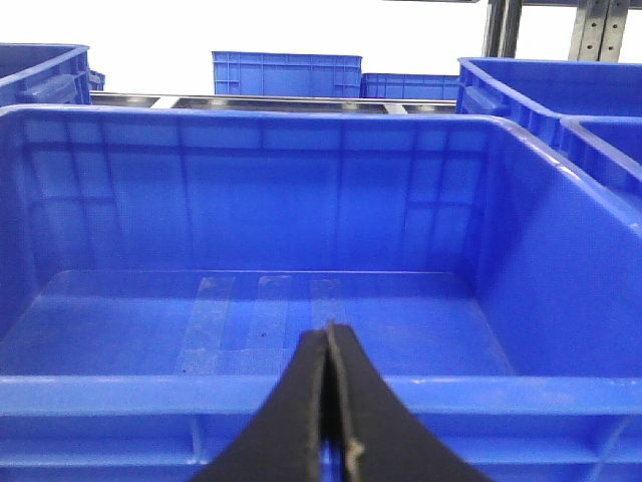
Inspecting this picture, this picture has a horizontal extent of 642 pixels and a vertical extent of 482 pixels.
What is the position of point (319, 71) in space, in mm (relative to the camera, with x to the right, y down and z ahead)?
(4, -452, 1421)

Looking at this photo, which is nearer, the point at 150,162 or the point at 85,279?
the point at 150,162

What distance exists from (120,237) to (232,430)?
353mm

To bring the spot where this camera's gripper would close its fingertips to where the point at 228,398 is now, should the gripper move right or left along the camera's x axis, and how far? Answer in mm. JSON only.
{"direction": "left", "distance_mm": 29}

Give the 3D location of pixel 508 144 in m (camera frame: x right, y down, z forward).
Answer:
(0.158, -0.071, 0.413)

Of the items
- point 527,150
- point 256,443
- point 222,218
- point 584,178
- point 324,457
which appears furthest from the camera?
point 222,218

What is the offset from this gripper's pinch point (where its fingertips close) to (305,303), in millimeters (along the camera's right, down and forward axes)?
(-15, 36, 333)

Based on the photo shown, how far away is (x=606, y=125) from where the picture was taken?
1.421ft

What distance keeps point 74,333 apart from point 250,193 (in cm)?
18.5

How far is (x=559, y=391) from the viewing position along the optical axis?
0.497ft

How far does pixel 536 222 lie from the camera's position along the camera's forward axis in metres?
0.364

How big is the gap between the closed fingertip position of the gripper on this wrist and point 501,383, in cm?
6.7

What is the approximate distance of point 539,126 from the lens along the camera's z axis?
0.460 metres

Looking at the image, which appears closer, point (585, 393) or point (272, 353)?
point (585, 393)

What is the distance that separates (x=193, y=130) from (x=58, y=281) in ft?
0.637

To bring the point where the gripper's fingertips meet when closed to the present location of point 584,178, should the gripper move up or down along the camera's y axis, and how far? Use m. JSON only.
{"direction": "up", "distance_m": 0.065}

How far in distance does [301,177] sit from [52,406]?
1.053 ft

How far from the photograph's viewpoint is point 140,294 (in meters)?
0.453

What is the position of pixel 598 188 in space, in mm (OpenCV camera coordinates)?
(174, -26, 309)

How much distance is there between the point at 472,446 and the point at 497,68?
658 mm

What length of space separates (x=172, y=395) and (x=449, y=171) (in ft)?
1.167

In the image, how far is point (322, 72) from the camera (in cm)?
142.2

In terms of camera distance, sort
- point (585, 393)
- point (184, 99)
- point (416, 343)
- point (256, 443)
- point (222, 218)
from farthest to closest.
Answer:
point (184, 99), point (222, 218), point (416, 343), point (585, 393), point (256, 443)

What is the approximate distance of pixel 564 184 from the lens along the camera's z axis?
332 mm

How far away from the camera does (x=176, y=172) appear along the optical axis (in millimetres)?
435

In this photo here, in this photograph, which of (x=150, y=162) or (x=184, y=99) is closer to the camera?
(x=150, y=162)

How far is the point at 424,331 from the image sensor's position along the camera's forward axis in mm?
420
